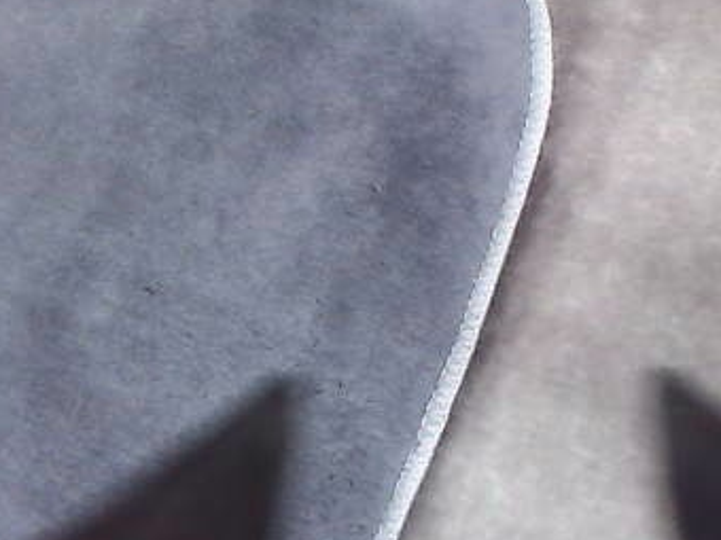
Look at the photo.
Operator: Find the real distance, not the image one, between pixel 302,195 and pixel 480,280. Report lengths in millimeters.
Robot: Pixel 302,195 and pixel 480,280 are 60 millimeters apart.
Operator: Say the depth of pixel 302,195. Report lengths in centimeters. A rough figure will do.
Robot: The camera is separated from pixel 302,195 by 27 centimeters.
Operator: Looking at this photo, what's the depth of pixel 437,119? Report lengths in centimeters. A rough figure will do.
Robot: The z-distance from the camera to pixel 437,119 is 25 centimeters.
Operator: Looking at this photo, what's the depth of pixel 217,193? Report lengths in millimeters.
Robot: From the viewpoint of this photo, pixel 217,193 is 281 millimeters away.
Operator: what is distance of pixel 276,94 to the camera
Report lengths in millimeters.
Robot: The range from the camera to pixel 276,94 is 281 millimeters.
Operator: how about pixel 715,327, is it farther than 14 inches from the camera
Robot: No.
